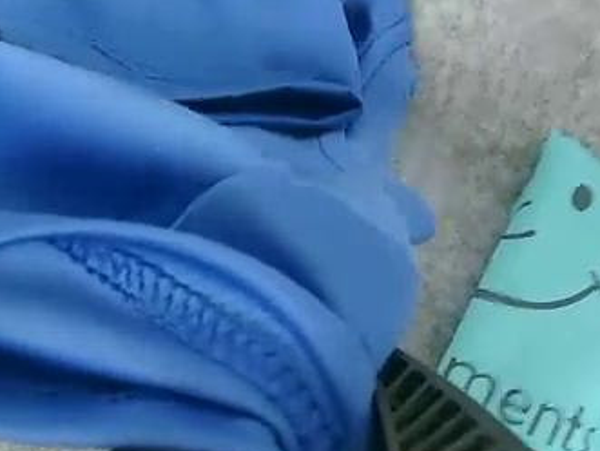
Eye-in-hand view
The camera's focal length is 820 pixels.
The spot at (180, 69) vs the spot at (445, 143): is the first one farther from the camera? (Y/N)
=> N.
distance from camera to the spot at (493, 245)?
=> 0.312 m.
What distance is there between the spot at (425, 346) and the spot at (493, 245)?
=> 0.048 m.
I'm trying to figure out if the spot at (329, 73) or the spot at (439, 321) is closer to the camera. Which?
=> The spot at (329, 73).
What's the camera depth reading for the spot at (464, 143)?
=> 0.311 m.
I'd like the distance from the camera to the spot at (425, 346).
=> 0.306 m.
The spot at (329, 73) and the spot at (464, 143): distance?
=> 0.074 m.
